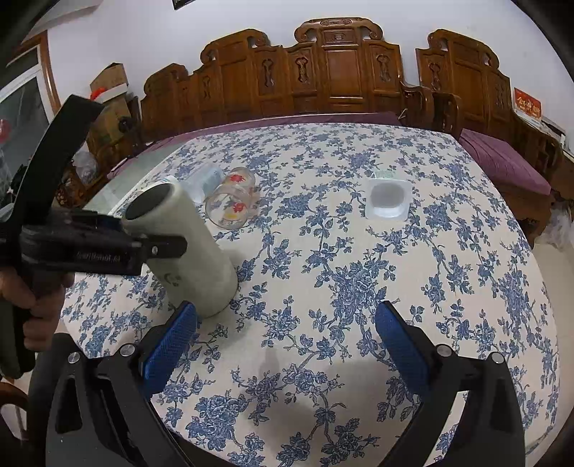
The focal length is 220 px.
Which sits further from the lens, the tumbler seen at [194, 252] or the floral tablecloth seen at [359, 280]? floral tablecloth
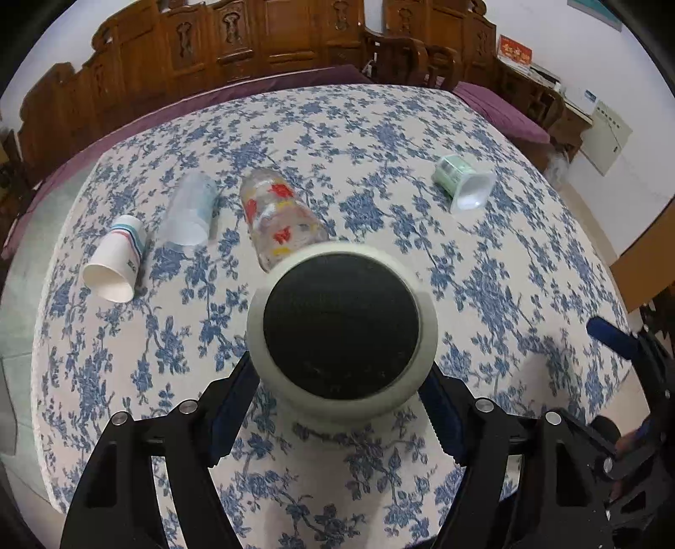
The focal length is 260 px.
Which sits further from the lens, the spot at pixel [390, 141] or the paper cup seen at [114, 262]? spot at pixel [390, 141]
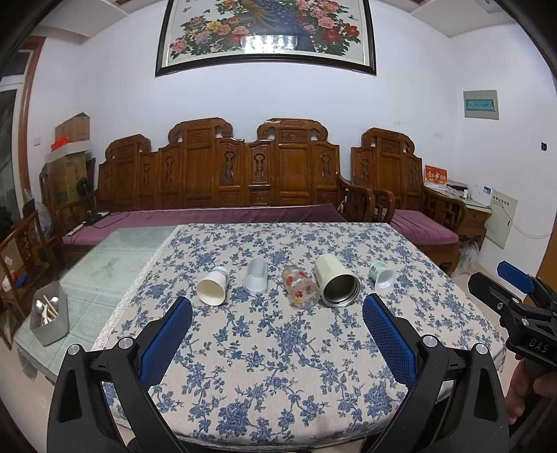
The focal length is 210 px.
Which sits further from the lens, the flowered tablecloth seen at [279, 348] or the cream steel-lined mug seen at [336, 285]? cream steel-lined mug
